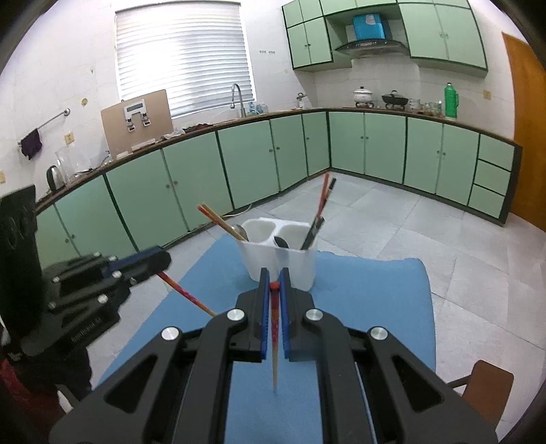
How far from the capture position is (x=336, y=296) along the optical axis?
386mm

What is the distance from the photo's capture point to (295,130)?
188.5cm

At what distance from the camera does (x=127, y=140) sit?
46.19 inches

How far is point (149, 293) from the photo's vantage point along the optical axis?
1.119 m

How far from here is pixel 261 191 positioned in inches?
73.42

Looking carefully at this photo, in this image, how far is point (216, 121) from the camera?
1885 millimetres

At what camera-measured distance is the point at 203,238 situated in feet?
5.113

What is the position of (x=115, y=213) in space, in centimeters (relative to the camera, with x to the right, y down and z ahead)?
(-107.9, -6.6, 112.8)

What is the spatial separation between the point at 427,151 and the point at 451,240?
2.797ft

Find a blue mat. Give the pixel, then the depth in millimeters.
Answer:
[369,293], 374 millimeters

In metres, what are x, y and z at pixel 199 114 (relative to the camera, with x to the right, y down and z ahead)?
(-0.725, -1.062, 1.751)

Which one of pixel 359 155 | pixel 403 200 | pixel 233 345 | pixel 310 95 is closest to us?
pixel 233 345

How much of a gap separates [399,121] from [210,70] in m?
1.910

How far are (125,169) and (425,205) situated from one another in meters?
2.383

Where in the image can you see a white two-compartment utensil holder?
(280, 263)

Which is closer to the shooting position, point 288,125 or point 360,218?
point 360,218

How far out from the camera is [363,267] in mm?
437

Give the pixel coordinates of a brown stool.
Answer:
[488,382]

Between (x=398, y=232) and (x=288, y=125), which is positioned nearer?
(x=398, y=232)

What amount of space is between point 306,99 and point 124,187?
2396 millimetres
